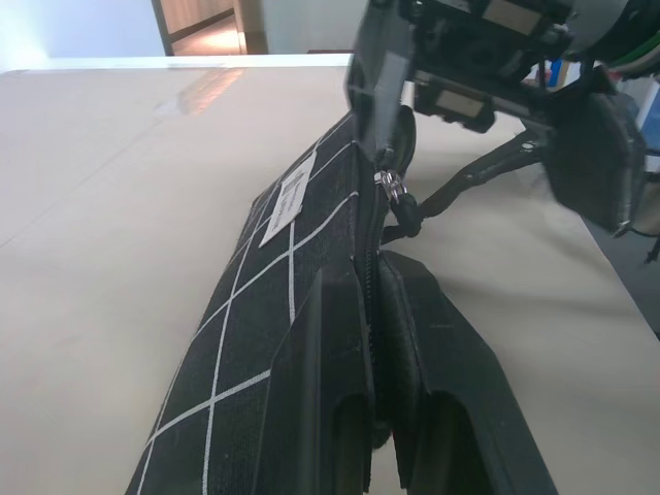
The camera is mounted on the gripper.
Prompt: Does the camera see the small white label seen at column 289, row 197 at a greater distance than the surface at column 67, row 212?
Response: nope

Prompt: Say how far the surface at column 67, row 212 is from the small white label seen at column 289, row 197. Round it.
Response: about 24 centimetres

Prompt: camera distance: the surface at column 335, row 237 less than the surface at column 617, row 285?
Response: yep

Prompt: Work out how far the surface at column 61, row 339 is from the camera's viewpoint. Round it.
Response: about 22 centimetres

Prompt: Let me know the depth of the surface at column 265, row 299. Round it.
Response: about 14 centimetres

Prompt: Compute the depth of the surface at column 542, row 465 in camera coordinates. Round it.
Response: about 5 centimetres

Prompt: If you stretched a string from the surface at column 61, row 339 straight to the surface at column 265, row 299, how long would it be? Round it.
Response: about 15 centimetres

